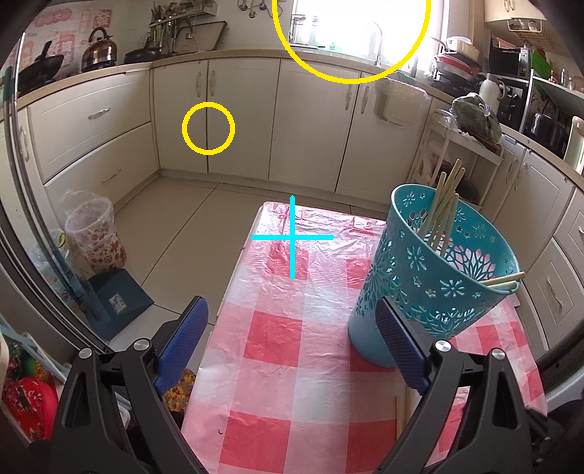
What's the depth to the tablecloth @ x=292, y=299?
~258 mm.
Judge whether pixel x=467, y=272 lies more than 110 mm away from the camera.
Yep.
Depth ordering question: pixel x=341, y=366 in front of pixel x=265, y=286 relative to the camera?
Yep.
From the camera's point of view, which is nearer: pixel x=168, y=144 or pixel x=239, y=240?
Pixel x=239, y=240.
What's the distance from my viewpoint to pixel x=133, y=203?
~1059 mm.
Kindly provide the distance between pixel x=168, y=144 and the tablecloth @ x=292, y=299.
~1310 mm.
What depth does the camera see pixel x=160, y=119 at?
~1024 mm.
